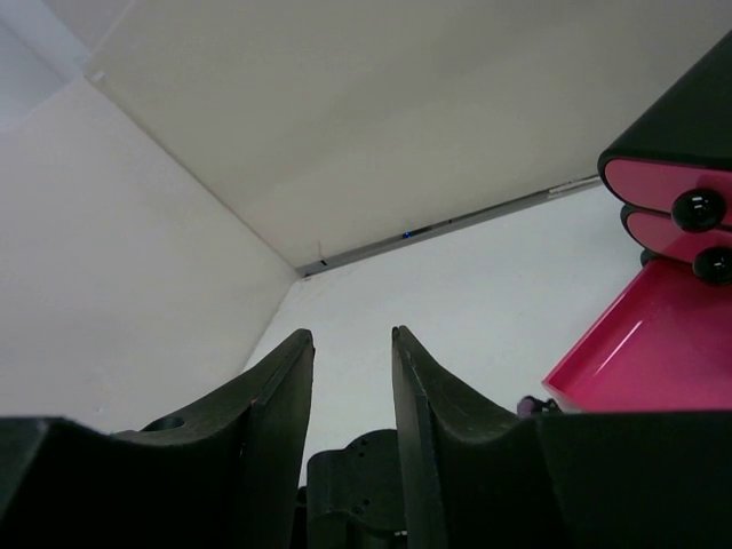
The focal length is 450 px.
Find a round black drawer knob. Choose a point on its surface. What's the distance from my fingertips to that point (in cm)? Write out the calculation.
Where the fingertips would meet: pixel (352, 336), depth ≈ 14.9 cm
Round black drawer knob: pixel (700, 208), depth ≈ 29.2 cm
Forward = object depth - fingertip depth = 29.2 - 14.9 = 14.3 cm
Right of the fingertips ≈ 22.3 cm
Down from the fingertips ≈ -6.4 cm
Straight-line distance = √(forward² + right² + down²) = √(14.3² + 22.3² + (-6.4)²) = 27.3 cm
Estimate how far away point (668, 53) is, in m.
0.524
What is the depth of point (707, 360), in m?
0.369
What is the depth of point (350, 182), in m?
0.832
